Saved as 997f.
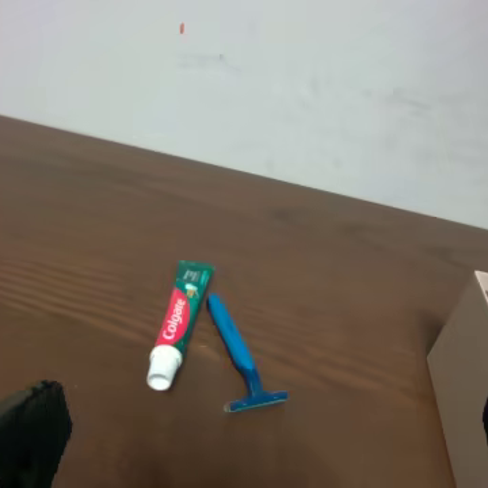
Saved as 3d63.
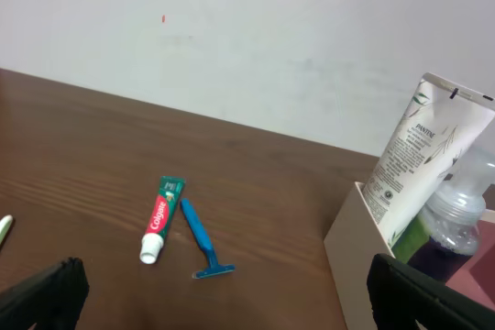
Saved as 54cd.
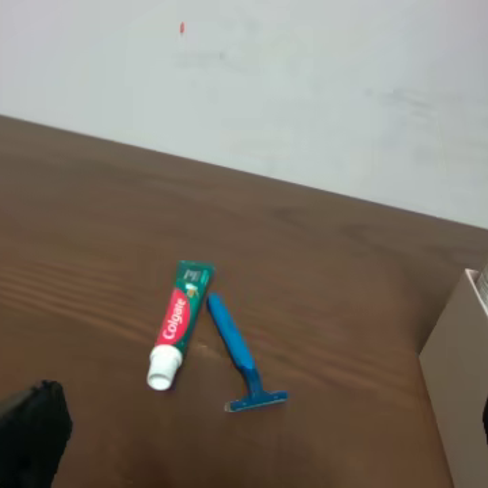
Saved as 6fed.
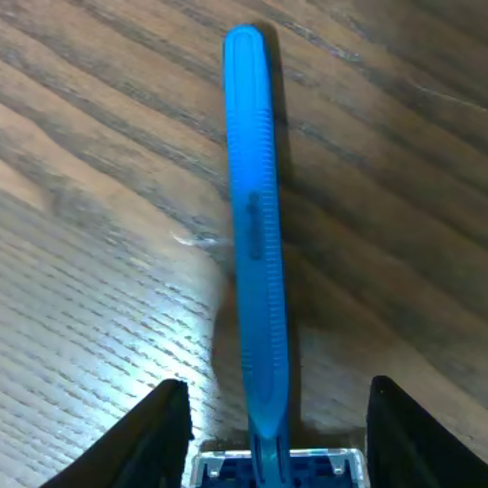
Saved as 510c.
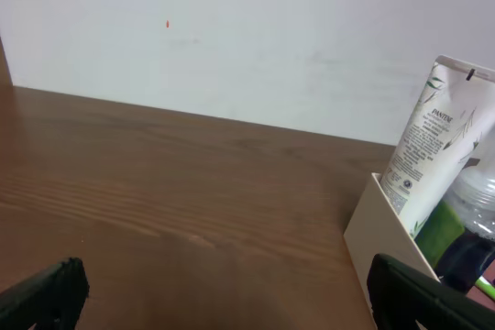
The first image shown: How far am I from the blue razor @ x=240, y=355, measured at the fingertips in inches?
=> Something like 8.5 inches.
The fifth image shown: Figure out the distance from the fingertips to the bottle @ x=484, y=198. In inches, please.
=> I estimate 10.4 inches.
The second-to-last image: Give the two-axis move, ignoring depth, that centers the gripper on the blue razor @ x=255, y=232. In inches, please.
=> Needs 0.1 inches left and 1.3 inches up to point at the blue razor @ x=255, y=232.
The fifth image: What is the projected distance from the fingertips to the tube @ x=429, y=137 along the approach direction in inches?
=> It's 6.4 inches.
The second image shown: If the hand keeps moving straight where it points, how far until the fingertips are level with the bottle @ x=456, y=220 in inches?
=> 5.4 inches forward.
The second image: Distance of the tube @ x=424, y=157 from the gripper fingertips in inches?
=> 9.1 inches, roughly.
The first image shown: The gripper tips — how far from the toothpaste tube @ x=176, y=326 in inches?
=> Something like 9.0 inches.
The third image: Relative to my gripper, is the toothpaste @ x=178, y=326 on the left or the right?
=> Confirmed: left.
